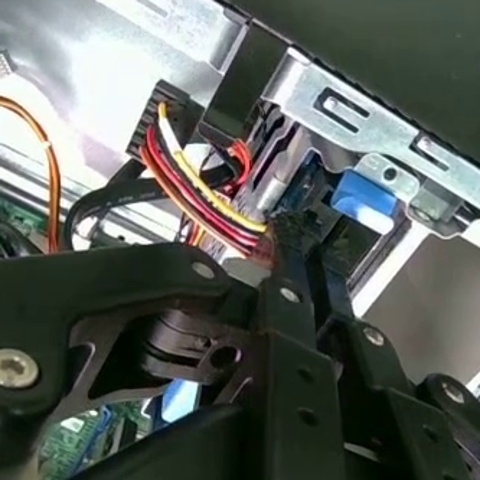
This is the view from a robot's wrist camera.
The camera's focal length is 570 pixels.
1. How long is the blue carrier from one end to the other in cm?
1.6 cm
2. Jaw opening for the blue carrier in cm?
1.0 cm
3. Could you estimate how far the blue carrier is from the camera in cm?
14.5 cm
